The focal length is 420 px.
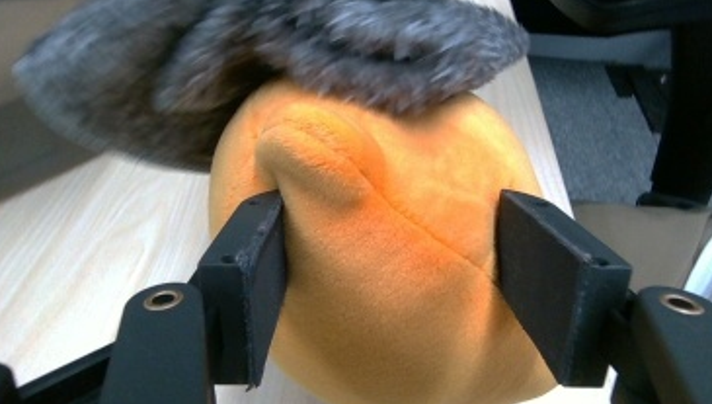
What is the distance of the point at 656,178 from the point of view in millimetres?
438

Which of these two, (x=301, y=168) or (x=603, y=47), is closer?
(x=301, y=168)

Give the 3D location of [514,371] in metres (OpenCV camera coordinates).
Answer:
(0.035, 0.037, 0.094)

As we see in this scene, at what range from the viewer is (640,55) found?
50.66 inches

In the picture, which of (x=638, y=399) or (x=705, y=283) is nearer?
(x=638, y=399)

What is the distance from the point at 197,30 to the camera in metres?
0.108

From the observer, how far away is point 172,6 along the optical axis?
10.5cm

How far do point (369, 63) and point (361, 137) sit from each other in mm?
17

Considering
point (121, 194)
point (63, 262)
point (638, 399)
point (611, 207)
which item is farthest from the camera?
point (611, 207)

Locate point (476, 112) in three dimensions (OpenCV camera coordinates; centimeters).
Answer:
(2.9, -2.1, 10.0)

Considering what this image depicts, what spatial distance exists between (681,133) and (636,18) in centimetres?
18.5

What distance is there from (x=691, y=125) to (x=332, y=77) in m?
0.421

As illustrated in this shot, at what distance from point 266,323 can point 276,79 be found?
5.6 centimetres

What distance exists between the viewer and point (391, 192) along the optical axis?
86 millimetres

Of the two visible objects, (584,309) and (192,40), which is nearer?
(584,309)

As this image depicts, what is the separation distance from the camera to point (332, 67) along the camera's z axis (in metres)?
0.090

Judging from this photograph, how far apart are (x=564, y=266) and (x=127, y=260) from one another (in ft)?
0.728

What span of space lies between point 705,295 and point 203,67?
0.316 metres

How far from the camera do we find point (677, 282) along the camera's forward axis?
280 millimetres

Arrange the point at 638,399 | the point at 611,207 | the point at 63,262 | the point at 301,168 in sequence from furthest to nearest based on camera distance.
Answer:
1. the point at 611,207
2. the point at 63,262
3. the point at 301,168
4. the point at 638,399

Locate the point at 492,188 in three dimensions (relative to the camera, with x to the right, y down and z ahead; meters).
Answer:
(0.031, -0.003, 0.095)

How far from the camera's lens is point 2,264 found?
0.760 feet

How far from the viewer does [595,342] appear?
0.070 m
